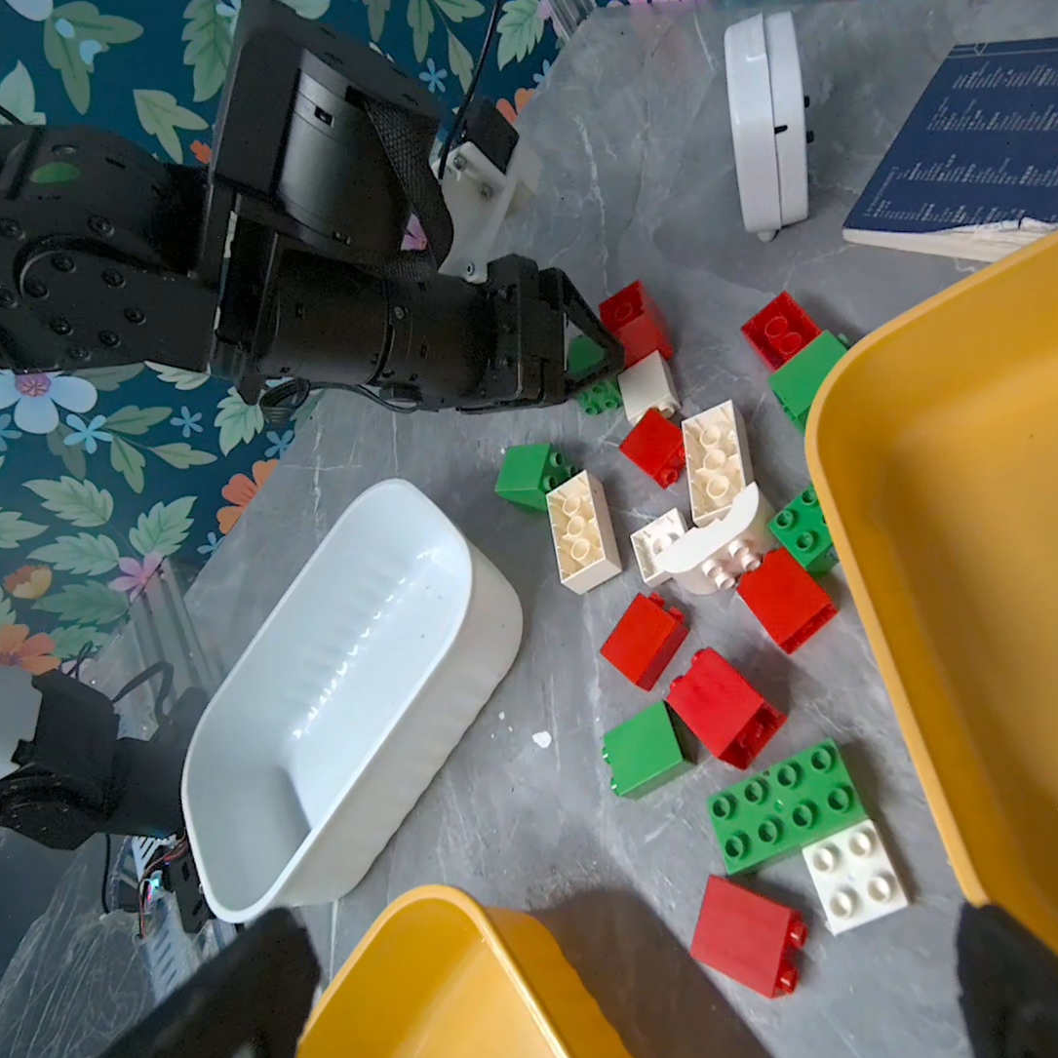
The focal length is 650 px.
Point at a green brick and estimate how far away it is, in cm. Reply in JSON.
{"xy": [789, 806], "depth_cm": 27.5}
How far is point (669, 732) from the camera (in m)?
0.321
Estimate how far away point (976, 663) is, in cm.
27.2
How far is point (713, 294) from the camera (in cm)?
44.3
